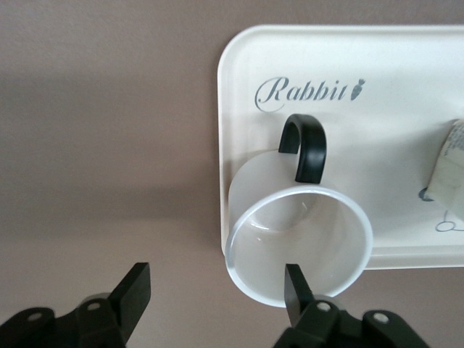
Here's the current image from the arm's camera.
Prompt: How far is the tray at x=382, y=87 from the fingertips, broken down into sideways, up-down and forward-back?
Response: Go 12.9 centimeters right, 12.9 centimeters up and 7.2 centimeters forward.

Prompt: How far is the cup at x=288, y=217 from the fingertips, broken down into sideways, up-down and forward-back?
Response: Go 6.2 centimeters right, 1.4 centimeters up and 10.7 centimeters forward.

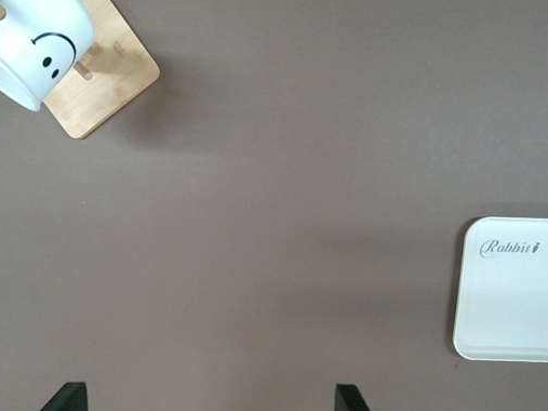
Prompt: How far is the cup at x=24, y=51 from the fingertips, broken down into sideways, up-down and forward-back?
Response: Go 15.3 centimeters left, 19.8 centimeters up and 17.1 centimeters forward.

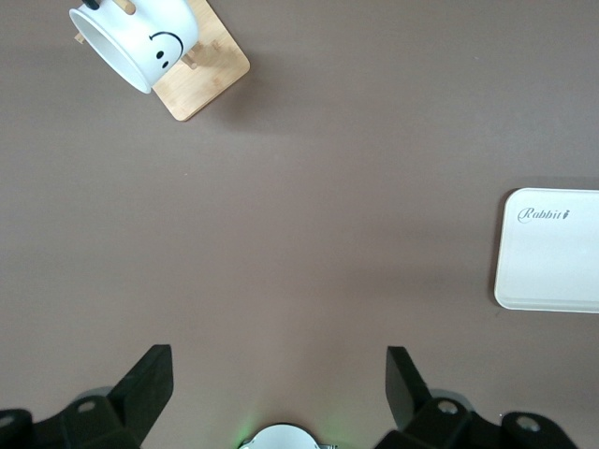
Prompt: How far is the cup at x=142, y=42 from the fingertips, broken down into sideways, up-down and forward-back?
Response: Go 14.2 centimeters left, 22.3 centimeters up and 19.8 centimeters forward.

